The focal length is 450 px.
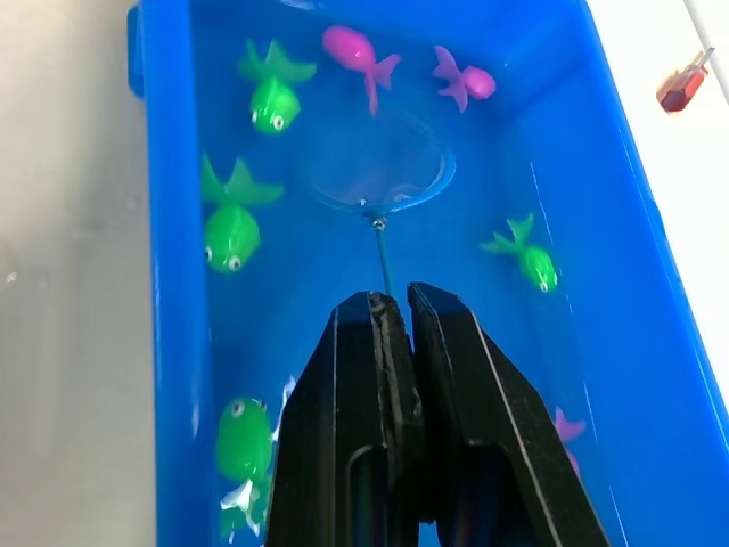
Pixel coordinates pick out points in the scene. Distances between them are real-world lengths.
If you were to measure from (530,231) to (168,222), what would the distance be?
0.569 feet

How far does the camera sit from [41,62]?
152 mm

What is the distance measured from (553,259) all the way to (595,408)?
0.07 m

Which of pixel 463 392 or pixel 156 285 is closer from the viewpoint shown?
pixel 463 392

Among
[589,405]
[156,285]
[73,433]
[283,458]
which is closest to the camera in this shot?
[283,458]

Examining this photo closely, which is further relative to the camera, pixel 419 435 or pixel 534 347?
pixel 534 347

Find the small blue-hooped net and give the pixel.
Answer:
(376, 169)

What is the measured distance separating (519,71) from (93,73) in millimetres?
193

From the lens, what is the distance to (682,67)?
36.6 cm

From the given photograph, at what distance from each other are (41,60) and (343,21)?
0.381 ft

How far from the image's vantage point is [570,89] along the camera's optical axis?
0.21 m

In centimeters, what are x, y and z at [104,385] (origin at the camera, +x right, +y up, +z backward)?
(-7.9, -3.5, -13.5)

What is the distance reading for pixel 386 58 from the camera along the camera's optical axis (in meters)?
0.20

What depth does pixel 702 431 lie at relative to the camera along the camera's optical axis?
0.537 ft

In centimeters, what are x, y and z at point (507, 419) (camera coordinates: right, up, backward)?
(1.9, -2.0, -5.9)

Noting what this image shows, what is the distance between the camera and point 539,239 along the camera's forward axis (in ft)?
0.71

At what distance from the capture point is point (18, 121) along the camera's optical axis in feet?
0.47

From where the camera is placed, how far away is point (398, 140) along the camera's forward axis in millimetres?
195
